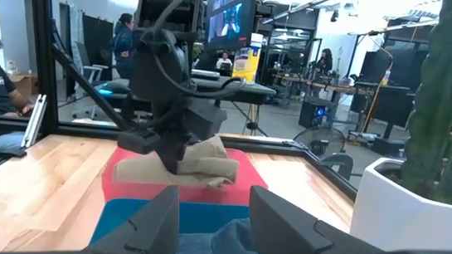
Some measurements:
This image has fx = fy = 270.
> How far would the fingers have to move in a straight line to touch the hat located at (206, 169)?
Approx. 31.7 centimeters
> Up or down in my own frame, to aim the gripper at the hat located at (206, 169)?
Down
